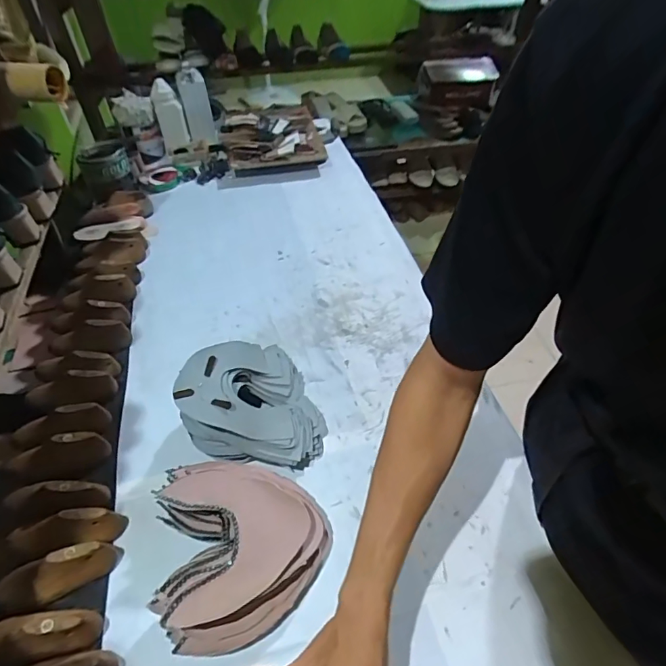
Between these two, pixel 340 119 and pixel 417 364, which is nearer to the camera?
pixel 417 364

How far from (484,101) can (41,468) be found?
2073 millimetres

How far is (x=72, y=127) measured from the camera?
2299 mm

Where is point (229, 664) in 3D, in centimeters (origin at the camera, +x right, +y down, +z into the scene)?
(-11.3, 36.2, 50.6)

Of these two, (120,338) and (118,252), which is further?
(118,252)

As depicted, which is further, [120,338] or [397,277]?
[397,277]

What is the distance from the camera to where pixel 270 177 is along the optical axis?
1.24 m

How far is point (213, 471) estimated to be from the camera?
58.3 centimetres

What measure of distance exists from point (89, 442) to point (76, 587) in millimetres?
181

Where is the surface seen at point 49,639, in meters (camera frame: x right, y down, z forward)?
(-0.297, 0.322, 0.486)

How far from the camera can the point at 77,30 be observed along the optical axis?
159.5 cm

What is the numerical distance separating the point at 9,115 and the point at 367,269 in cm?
69.1

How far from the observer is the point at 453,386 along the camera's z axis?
422 mm

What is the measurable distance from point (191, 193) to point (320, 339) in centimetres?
65.2

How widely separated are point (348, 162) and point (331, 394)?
0.80 meters

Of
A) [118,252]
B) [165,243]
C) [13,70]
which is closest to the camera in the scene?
[13,70]

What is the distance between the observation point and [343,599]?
44.6 centimetres

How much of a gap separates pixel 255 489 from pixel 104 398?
32.5cm

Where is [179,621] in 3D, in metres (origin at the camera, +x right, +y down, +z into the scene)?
(-0.158, 0.296, 0.475)

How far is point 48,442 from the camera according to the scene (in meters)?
0.64

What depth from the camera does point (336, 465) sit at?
670 millimetres

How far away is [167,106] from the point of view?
1276mm

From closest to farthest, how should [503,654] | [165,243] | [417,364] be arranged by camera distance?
1. [417,364]
2. [503,654]
3. [165,243]
